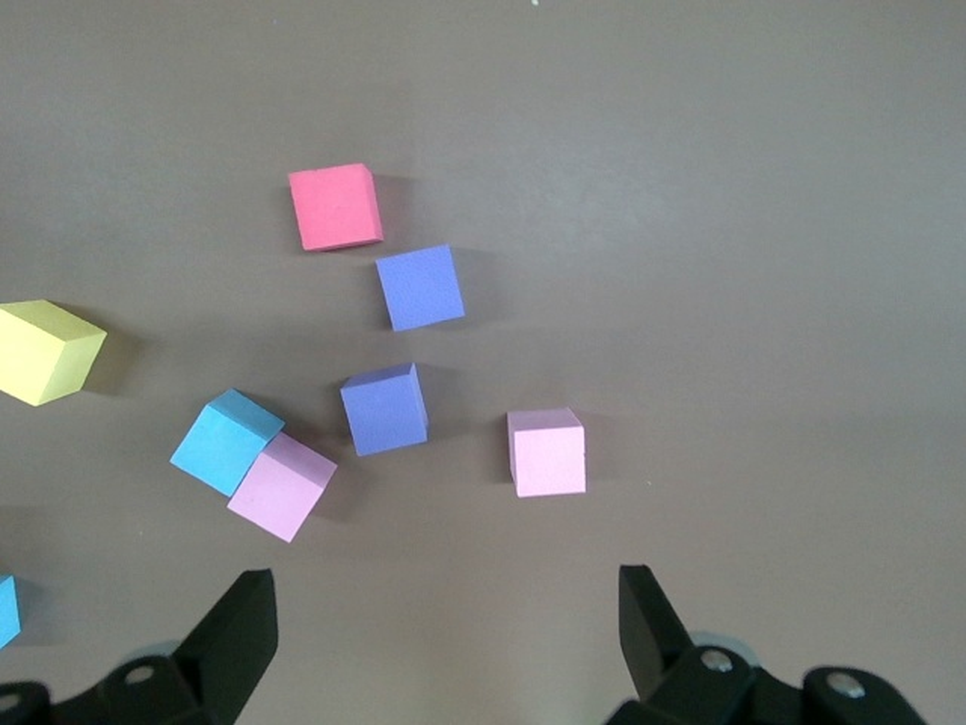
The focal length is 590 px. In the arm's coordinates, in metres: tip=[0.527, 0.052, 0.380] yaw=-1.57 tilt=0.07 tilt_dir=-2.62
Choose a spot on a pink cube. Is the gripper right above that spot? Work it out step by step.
Pink cube: pixel (337, 210)
Going straight down, the gripper lands at: (457, 357)
Error right in the picture ≈ -0.092 m
Error up in the picture ≈ 0.130 m
Picture right, in the arm's axes = (cos(yaw), sin(yaw)) = (cos(-1.57), sin(-1.57)) = (0.001, -1.000)
Picture up, in the arm's axes = (-sin(yaw), cos(yaw)) = (1.000, 0.001)
Move = error right × picture right + error up × picture up = -0.092 × (0.001, -1.000) + 0.130 × (1.000, 0.001) = (0.130, 0.092) m
Target = tip + move = (0.527, 0.052) + (0.130, 0.092) = (0.657, 0.144) m
Length of the move = √(0.130² + 0.092²) = 0.159 m
Lined up (within 0.02 m)? 0.159 ≥ 0.02, so no
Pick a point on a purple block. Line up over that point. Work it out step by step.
Purple block: pixel (276, 497)
Going straight down, the gripper lands at: (457, 357)
Error right in the picture ≈ -0.158 m
Error up in the picture ≈ -0.110 m
Picture right, in the arm's axes = (cos(yaw), sin(yaw)) = (cos(-1.57), sin(-1.57)) = (0.001, -1.000)
Picture up, in the arm's axes = (-sin(yaw), cos(yaw)) = (1.000, 0.001)
Move = error right × picture right + error up × picture up = -0.158 × (0.001, -1.000) + (-0.110) × (1.000, 0.001) = (-0.110, 0.158) m
Target = tip + move = (0.527, 0.052) + (-0.110, 0.158) = (0.417, 0.210) m
Length of the move = √((-0.110)² + 0.158²) = 0.193 m
Already lined up (within 0.02 m)? 0.193 ≥ 0.02, so no
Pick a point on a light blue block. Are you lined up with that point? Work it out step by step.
Light blue block: pixel (233, 429)
Going straight down, the gripper lands at: (457, 357)
Error right in the picture ≈ -0.190 m
Error up in the picture ≈ -0.048 m
Picture right, in the arm's axes = (cos(yaw), sin(yaw)) = (cos(-1.57), sin(-1.57)) = (0.001, -1.000)
Picture up, in the arm's axes = (-sin(yaw), cos(yaw)) = (1.000, 0.001)
Move = error right × picture right + error up × picture up = -0.190 × (0.001, -1.000) + (-0.048) × (1.000, 0.001) = (-0.048, 0.190) m
Target = tip + move = (0.527, 0.052) + (-0.048, 0.190) = (0.479, 0.242) m
Length of the move = √((-0.048)² + 0.190²) = 0.196 m
Lined up (within 0.02 m)? 0.196 ≥ 0.02, so no
